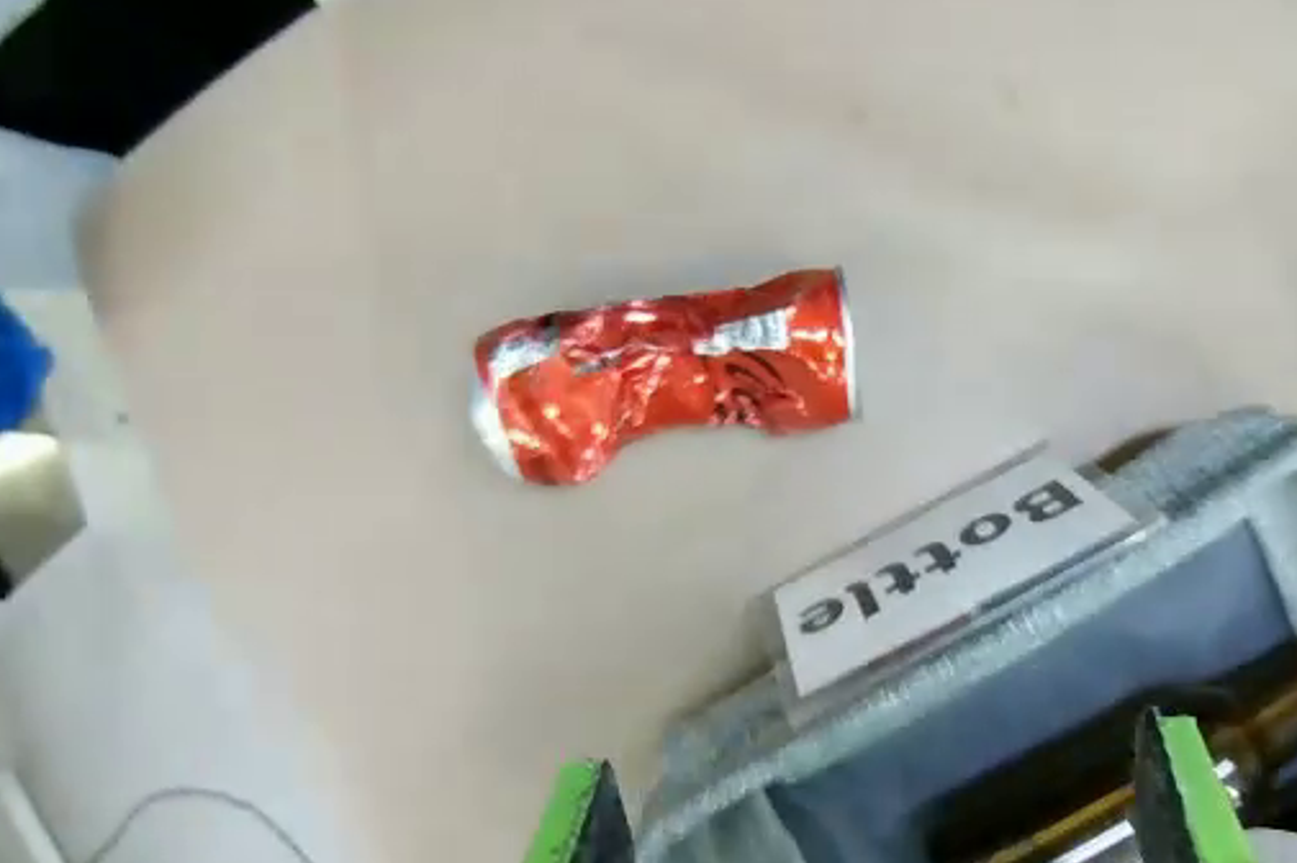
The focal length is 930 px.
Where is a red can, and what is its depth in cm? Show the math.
Position in the image: (666, 366)
Edge pixels: (475, 414), (852, 348)
Apparent size = sqrt((852 - 475)^2 + (414 - 348)^2) = 383 px
Actual size ≈ 11.9 cm
Depth = focal length * actual size / apparent size = 930 * 11.9 / 383 = 28.9 cm
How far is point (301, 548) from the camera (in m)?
0.343
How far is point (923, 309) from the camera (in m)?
0.321
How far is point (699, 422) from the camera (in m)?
0.310
